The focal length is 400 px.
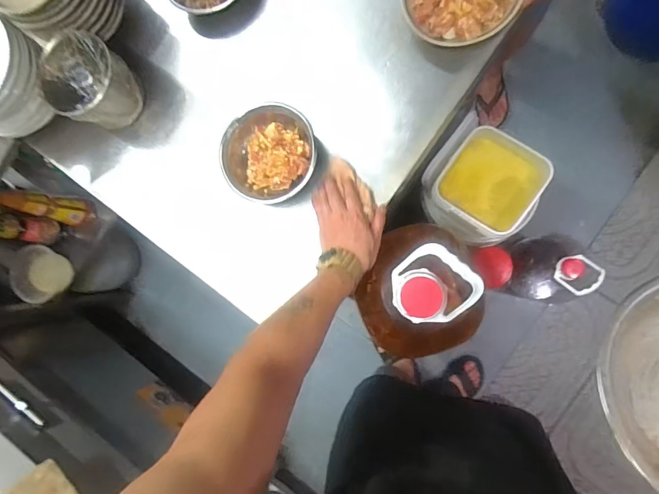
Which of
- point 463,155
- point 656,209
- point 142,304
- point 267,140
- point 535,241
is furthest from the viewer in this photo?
point 142,304

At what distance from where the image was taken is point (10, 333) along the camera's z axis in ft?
3.473

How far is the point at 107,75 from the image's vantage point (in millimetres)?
726

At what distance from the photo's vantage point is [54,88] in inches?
29.04

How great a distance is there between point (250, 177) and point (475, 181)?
565 mm

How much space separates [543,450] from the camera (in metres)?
0.678

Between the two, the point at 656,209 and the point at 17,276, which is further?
the point at 656,209

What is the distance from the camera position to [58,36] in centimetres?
71.3

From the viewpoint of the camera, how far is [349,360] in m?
1.438

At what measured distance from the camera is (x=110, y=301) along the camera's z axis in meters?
1.438

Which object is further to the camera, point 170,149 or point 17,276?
point 17,276

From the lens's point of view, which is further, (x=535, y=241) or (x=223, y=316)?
(x=223, y=316)

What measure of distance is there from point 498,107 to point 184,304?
4.584 feet

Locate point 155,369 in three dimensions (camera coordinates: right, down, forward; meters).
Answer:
(-0.704, 0.496, 1.633)

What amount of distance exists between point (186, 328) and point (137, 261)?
0.344 m

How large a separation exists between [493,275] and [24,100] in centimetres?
116.7

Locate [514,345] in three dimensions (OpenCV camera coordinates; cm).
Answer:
(64.1, 34.2, 139.5)

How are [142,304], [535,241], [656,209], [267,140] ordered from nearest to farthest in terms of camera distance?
[267,140], [535,241], [656,209], [142,304]

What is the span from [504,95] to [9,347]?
166.5 cm

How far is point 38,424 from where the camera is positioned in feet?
2.770

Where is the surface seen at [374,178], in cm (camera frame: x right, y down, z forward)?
(16.2, -24.7, 145.7)

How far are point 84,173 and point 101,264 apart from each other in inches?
24.37

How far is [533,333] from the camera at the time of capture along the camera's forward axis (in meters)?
1.381
